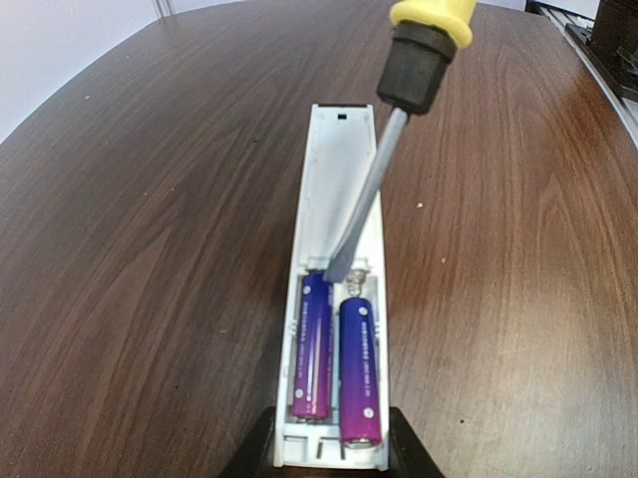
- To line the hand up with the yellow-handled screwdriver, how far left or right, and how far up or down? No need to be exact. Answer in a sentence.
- To face the yellow-handled screwdriver head-on, the hand should translate 1 inch right and 4 inches up.
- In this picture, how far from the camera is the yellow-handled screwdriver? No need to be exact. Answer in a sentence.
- The yellow-handled screwdriver appears at a camera distance of 2 inches.
